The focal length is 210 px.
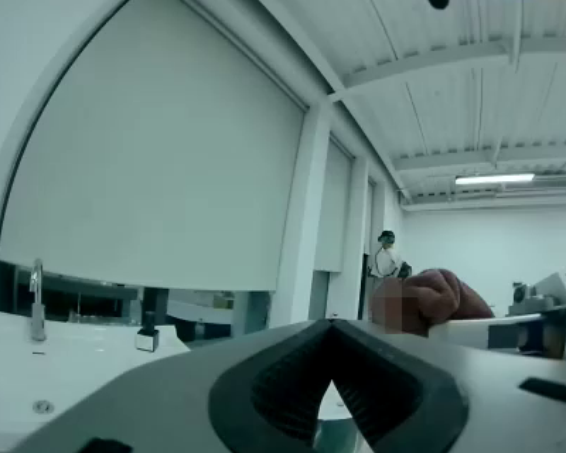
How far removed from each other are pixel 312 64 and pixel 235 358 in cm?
197.4

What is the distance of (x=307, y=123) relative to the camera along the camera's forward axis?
5.577 ft

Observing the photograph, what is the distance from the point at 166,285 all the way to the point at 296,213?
3.140 feet

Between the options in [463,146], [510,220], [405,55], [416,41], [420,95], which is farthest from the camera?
[510,220]

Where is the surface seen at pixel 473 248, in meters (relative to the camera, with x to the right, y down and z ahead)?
(3.118, 0.402, 2.673)

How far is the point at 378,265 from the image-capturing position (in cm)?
226.3

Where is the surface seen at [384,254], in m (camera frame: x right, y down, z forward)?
(1.156, 0.330, 2.266)

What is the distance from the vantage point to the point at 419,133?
2.045 m

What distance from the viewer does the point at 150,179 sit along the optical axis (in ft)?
3.037

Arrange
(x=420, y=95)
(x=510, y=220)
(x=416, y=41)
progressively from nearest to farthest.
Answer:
(x=416, y=41) < (x=420, y=95) < (x=510, y=220)

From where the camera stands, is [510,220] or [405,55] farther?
[510,220]

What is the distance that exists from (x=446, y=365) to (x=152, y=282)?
110.9 centimetres

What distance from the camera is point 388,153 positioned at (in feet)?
8.423

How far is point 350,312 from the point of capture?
6.863ft

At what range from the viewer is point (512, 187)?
218.5 cm

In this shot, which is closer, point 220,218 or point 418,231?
point 220,218

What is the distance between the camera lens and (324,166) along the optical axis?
1701 millimetres

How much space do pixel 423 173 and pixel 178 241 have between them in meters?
3.098

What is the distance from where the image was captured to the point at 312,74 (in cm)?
149.0

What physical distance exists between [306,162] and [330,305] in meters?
1.553

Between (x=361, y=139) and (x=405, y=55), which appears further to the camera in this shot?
(x=361, y=139)

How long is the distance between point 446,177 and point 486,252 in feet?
4.854

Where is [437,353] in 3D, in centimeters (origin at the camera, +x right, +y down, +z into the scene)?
(5.8, 5.1, 6.2)
